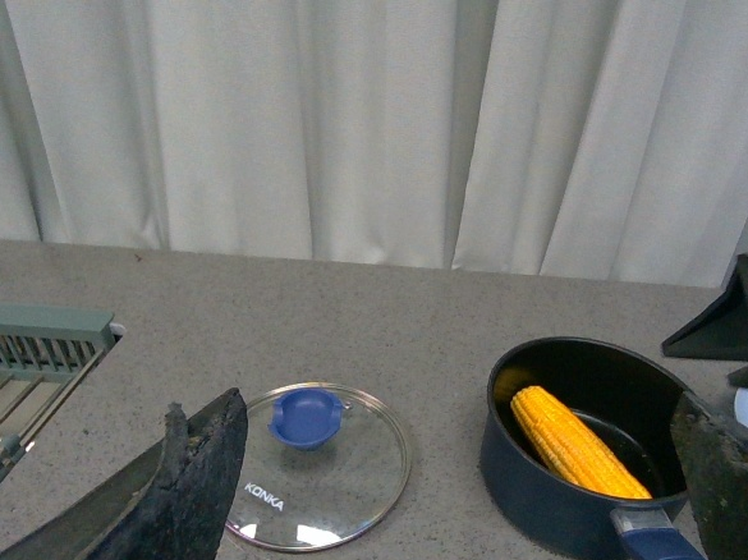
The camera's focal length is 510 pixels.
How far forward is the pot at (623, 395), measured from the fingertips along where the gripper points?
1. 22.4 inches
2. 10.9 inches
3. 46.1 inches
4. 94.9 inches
2
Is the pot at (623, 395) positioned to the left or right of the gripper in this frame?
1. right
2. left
1
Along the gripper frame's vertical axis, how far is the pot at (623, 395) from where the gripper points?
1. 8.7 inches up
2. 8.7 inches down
2
